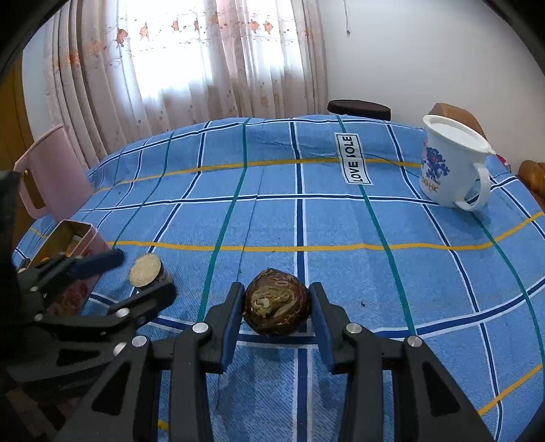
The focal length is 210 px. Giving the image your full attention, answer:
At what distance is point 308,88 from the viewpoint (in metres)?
1.66

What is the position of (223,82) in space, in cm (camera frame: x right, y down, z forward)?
(-32.2, -96.4, 103.8)

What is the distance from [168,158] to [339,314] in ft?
1.21

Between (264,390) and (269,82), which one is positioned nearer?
(264,390)

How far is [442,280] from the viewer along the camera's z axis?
5.10 inches

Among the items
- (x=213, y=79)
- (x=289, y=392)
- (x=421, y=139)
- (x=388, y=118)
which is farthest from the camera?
(x=388, y=118)

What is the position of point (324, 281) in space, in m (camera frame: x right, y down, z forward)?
(0.037, 0.035, 0.149)

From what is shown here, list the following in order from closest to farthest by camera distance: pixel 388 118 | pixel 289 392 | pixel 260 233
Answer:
pixel 289 392 < pixel 260 233 < pixel 388 118

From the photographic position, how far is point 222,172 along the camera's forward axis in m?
0.29

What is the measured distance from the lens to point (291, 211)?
213 millimetres

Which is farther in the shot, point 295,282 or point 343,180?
point 343,180

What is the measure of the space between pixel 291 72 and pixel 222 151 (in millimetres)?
1796

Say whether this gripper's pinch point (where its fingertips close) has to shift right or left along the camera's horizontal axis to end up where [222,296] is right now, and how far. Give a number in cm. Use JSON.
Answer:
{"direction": "left", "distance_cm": 4.0}

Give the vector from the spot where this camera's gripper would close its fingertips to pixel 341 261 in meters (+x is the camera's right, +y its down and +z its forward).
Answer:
(0.051, -0.015, 0.030)

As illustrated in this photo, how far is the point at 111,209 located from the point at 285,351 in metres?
0.35

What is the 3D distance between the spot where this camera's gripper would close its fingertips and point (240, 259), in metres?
0.06

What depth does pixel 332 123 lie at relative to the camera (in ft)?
0.91

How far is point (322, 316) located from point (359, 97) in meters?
2.45

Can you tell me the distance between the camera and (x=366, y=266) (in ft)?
0.50

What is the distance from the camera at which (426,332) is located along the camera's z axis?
0.10 m

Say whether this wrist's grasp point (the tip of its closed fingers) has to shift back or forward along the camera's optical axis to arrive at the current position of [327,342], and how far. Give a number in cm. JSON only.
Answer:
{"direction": "back", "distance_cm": 5.8}

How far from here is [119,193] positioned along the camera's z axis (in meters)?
0.32

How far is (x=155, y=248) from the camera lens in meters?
0.20

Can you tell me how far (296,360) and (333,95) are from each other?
2528mm

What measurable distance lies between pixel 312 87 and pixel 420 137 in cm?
194.8

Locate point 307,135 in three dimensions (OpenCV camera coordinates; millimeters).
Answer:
(47, -143, 276)

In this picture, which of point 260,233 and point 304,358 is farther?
point 260,233
